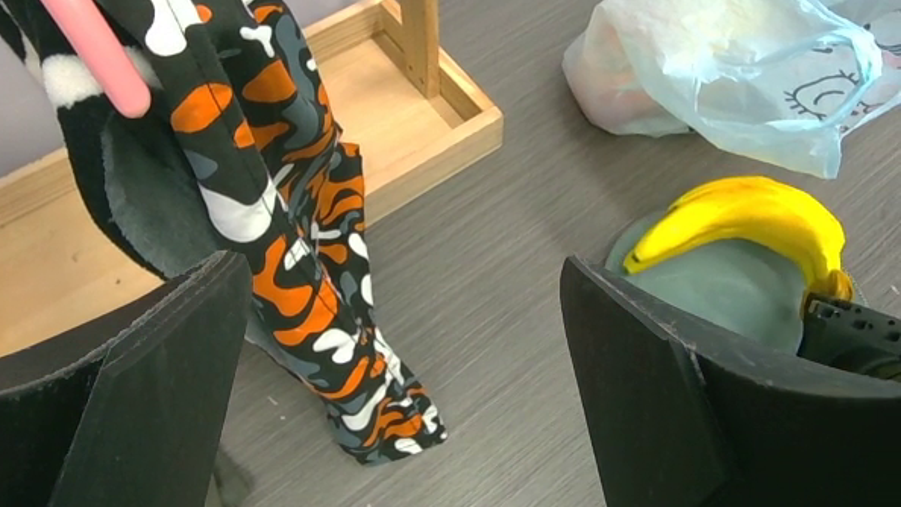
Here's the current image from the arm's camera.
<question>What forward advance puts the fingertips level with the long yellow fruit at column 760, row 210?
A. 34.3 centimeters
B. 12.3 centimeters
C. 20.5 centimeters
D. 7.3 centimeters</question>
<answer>C. 20.5 centimeters</answer>
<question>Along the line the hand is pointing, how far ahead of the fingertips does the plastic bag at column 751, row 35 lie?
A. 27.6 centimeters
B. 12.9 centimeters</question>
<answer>A. 27.6 centimeters</answer>
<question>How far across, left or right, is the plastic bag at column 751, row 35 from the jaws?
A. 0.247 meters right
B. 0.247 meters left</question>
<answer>A. 0.247 meters right</answer>
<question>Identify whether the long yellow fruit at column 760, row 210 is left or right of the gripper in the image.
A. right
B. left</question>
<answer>A. right</answer>
